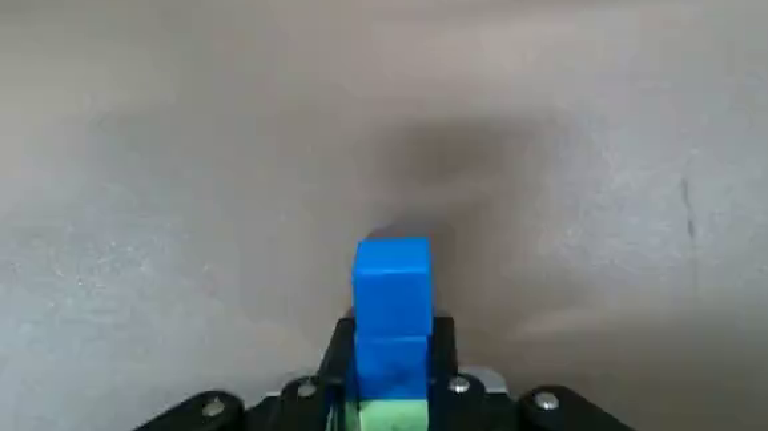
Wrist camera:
How far apart are the fingertips and the blue cube located at (391, 270)? Round it. Answer: 4 cm.
